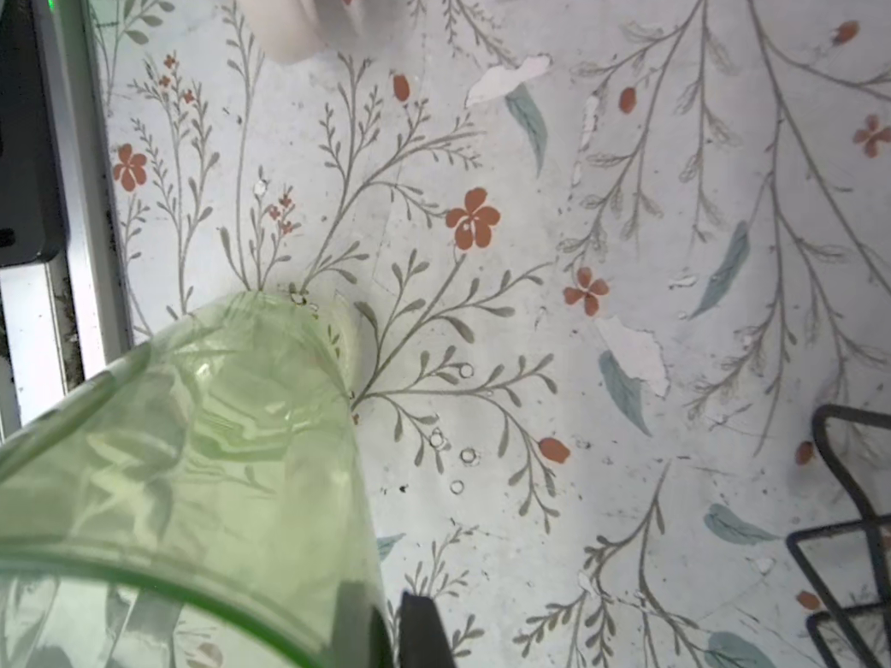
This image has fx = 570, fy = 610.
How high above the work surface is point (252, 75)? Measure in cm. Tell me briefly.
Its height is 0.0 cm.
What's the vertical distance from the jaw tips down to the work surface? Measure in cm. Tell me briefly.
I'd estimate 11.7 cm.
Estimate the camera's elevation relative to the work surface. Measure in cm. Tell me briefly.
It's 20.7 cm up.
